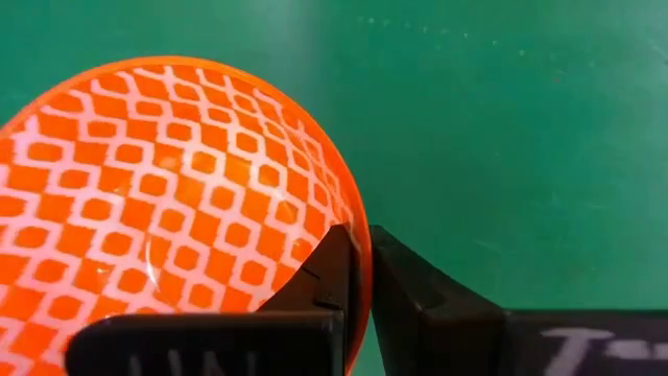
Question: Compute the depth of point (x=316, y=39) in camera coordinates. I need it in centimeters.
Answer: approximately 15.4 centimeters

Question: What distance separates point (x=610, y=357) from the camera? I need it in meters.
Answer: approximately 0.037 meters

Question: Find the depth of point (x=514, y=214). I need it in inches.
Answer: approximately 5.7 inches

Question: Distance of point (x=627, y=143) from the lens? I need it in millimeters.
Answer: approximately 148 millimeters

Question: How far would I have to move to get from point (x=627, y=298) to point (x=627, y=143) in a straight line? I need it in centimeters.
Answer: approximately 6.6 centimeters

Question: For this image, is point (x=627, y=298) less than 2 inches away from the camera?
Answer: no

